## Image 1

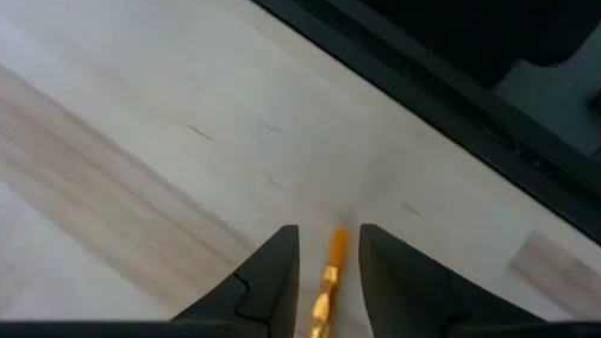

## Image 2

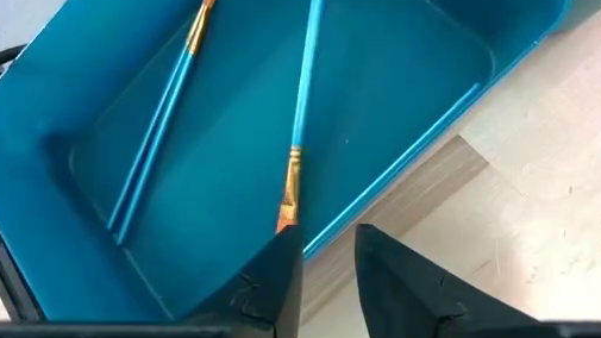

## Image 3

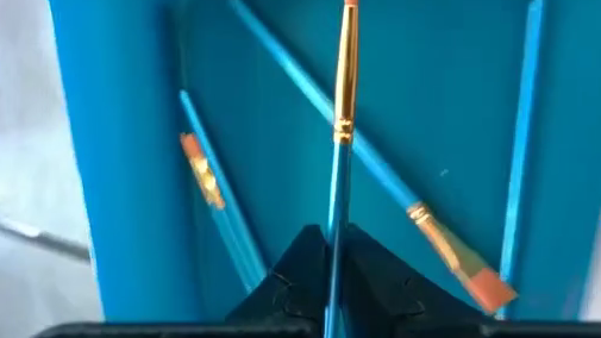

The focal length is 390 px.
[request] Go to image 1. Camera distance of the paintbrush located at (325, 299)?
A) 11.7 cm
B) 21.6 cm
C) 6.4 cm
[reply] A)
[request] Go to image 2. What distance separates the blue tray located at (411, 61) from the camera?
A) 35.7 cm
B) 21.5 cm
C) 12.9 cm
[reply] B)
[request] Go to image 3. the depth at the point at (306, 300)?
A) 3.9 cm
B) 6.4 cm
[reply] B)
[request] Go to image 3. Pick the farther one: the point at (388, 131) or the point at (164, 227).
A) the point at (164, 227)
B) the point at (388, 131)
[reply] A)
